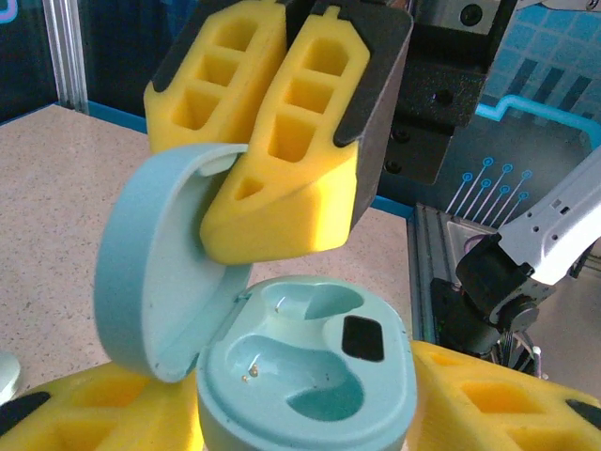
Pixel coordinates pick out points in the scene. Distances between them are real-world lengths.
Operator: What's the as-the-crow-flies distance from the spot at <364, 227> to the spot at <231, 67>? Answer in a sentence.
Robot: I'd say 547 mm.
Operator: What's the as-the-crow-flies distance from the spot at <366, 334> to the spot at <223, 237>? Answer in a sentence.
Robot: I'd say 35 mm.
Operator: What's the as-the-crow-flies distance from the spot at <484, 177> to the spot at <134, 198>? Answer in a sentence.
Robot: I'd say 715 mm.
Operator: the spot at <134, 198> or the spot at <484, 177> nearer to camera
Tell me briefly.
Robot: The spot at <134, 198>, it seems.
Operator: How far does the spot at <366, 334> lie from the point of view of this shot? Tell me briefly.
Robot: Depth: 72 mm.
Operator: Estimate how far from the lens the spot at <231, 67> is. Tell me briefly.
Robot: Approximately 90 mm.
